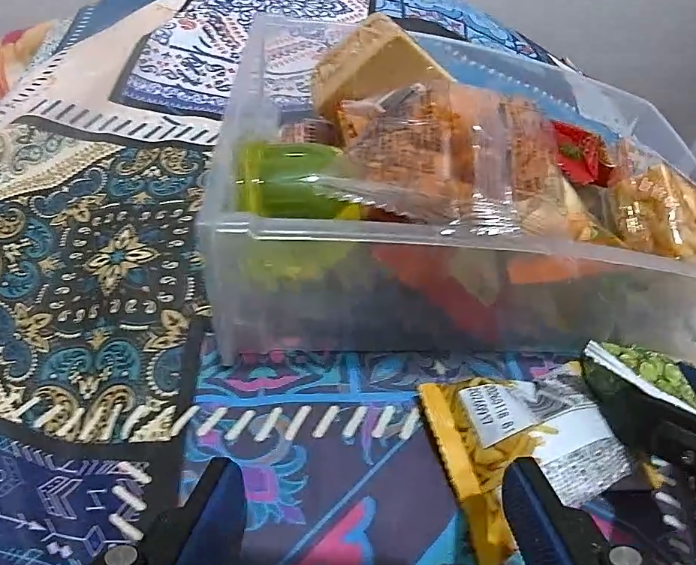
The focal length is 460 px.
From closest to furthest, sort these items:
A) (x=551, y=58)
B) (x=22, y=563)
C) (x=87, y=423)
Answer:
1. (x=22, y=563)
2. (x=87, y=423)
3. (x=551, y=58)

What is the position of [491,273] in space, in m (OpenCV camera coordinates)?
(0.044, -0.003, 0.137)

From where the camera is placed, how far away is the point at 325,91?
19.5 cm

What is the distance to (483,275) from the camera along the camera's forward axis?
0.139 m

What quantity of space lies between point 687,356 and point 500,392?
0.500ft

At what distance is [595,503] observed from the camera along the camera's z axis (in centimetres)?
13.4

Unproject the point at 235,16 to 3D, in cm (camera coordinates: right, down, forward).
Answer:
(-9.1, -21.4, 31.7)

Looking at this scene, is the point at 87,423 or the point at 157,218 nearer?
the point at 87,423

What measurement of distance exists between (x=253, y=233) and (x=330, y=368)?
0.073 meters

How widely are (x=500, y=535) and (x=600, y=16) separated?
1.670 metres

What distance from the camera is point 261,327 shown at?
15.3 centimetres

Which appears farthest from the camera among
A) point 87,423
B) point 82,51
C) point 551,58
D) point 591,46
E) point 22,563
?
point 591,46

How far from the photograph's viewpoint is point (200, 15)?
30.3cm

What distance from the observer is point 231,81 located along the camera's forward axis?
0.293 metres

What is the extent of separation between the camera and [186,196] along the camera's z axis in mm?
225

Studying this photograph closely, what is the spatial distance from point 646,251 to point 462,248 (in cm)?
8.9

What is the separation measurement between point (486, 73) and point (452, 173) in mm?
163

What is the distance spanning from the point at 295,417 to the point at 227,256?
6.5 cm

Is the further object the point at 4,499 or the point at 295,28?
the point at 295,28

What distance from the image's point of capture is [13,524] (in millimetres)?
109

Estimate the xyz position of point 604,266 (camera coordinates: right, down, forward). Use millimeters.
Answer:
(85, -8, 137)

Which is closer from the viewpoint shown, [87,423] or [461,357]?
[87,423]

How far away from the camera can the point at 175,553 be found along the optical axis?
0.069 m
